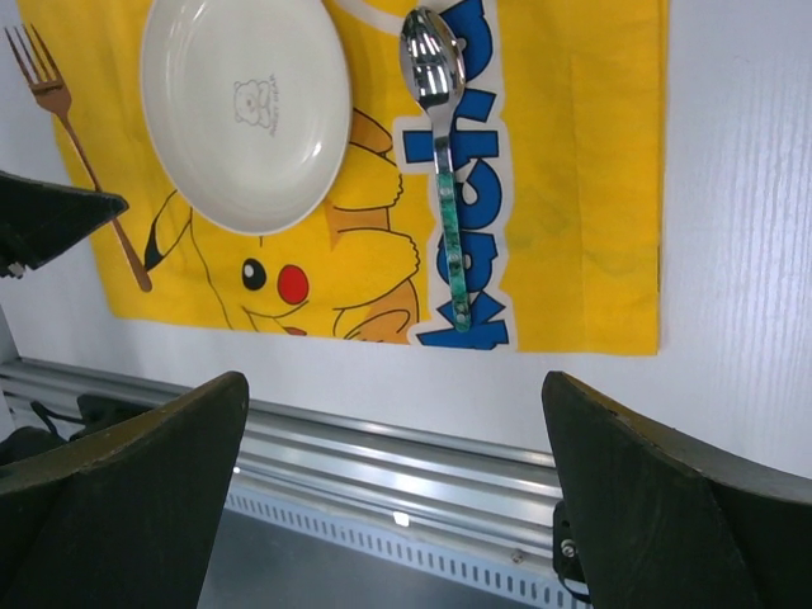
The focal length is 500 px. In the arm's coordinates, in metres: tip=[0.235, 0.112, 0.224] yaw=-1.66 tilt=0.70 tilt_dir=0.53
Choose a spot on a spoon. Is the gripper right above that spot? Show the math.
Spoon: at (433, 69)
Going straight down, the gripper lands at: (536, 248)
Error right in the image ≈ -0.067 m
Error up in the image ≈ 0.109 m
Image right, in the arm's axes = (cos(yaw), sin(yaw)) = (cos(-1.66), sin(-1.66)) = (-0.089, -0.996)
Image up, in the arm's axes = (-sin(yaw), cos(yaw)) = (0.996, -0.089)
Move = error right * image right + error up * image up = -0.067 * (-0.089, -0.996) + 0.109 * (0.996, -0.089) = (0.115, 0.057) m
Goal = tip + move = (0.235, 0.112) + (0.115, 0.057) = (0.350, 0.169) m
Distance to move = sqrt(0.115^2 + 0.057^2) = 0.128 m
Lined up (within 0.02 m)? 0.128 >= 0.02, so no
